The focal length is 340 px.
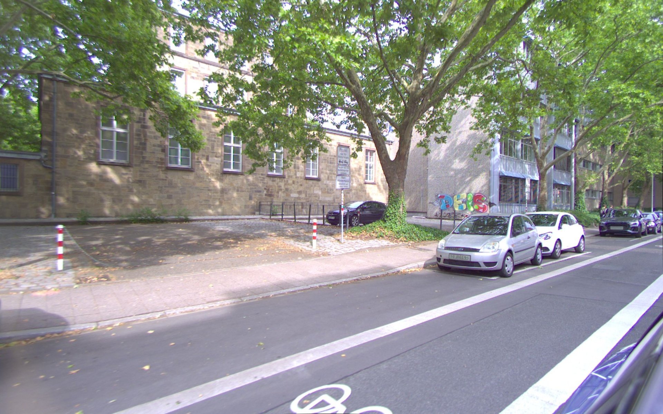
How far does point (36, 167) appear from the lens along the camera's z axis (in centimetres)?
1753

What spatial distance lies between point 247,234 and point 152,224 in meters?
6.86

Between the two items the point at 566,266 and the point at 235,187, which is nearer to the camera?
the point at 566,266

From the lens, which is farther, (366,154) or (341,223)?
(366,154)

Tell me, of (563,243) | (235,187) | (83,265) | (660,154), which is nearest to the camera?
(83,265)

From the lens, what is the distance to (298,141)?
20.3 meters

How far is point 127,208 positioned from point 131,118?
533 cm

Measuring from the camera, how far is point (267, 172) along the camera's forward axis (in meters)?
26.0

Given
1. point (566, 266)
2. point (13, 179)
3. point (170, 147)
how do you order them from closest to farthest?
point (566, 266) < point (13, 179) < point (170, 147)

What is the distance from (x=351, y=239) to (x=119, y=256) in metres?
7.22

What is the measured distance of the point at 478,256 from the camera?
25.2 ft

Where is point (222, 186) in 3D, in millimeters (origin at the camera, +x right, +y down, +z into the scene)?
(-7285, -1123, 23784)

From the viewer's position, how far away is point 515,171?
28.6 m

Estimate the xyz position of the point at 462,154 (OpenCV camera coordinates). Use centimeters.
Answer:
(1171, -401, 2952)

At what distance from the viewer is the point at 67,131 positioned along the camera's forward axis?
1830cm

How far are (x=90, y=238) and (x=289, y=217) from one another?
44.4 ft

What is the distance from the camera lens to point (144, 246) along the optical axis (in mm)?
10242

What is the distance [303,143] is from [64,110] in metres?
12.8

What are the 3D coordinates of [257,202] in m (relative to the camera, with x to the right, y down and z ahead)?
(-5.22, -0.03, 25.52)

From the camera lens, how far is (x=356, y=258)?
9.50 metres

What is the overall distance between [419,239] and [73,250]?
10783mm

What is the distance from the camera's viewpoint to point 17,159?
1704 cm

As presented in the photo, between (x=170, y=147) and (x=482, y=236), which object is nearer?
(x=482, y=236)
